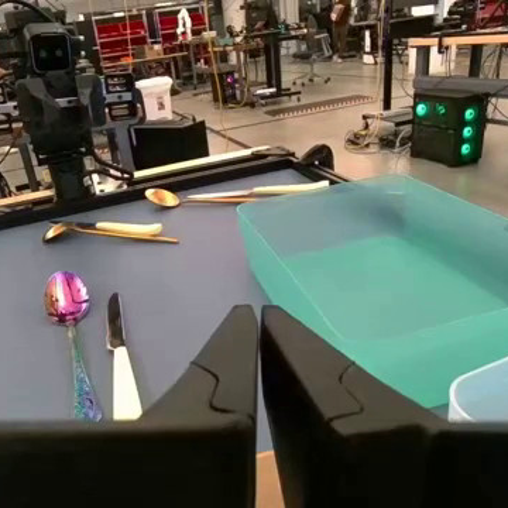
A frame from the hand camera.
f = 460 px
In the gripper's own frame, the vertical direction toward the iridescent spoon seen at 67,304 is down.
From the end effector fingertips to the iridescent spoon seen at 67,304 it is 35 cm.
